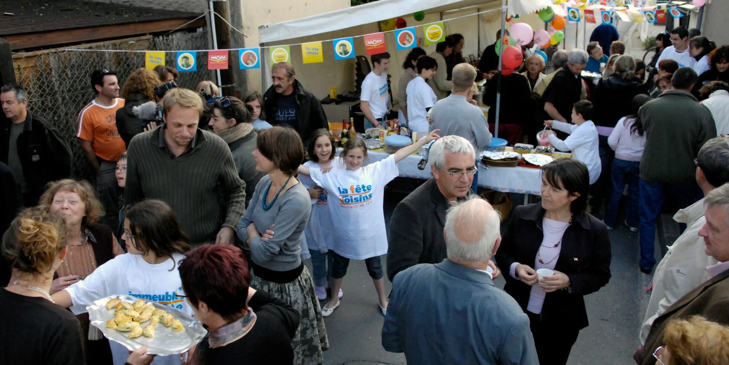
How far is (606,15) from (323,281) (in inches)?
337

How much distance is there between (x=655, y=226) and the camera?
19.0ft

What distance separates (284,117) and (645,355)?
4.21 meters

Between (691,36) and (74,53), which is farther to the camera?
(691,36)

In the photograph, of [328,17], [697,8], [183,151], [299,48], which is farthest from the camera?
[697,8]

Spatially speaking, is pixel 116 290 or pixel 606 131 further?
pixel 606 131

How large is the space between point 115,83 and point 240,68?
173cm

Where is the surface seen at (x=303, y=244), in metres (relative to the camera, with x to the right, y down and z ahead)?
(-0.51, 0.52, 4.52)

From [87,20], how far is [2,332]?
17.2 ft

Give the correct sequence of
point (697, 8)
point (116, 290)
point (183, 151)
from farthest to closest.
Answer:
point (697, 8) → point (183, 151) → point (116, 290)

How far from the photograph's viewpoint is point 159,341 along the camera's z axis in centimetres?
234

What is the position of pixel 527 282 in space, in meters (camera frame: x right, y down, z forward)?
(0.85, 0.52, 2.82)

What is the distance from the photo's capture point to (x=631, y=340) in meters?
4.10

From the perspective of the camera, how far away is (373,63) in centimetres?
736

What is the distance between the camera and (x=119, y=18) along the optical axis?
22.0 ft

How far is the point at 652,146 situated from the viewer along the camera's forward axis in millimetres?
4972

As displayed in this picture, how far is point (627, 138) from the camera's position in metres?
5.74

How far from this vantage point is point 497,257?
3.08 metres

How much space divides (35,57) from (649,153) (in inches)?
238

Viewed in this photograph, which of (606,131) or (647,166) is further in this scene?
(606,131)

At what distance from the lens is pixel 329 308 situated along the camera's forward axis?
15.0 ft

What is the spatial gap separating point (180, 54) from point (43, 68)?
1.38 m

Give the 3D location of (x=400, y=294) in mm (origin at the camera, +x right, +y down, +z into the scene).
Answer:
(148, 453, 2189)
